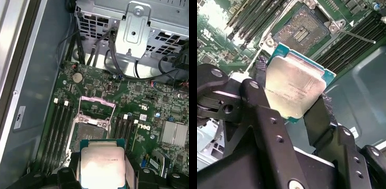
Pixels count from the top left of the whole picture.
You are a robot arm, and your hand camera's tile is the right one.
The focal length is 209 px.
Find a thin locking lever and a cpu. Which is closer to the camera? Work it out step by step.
Thin locking lever: pixel (358, 35), depth ≈ 27.5 cm
Cpu: pixel (296, 84), depth ≈ 14.3 cm
Depths: 14.3 < 27.5
Closer: cpu
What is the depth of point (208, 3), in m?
0.26
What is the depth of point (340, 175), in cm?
8.6
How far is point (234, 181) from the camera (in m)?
0.06
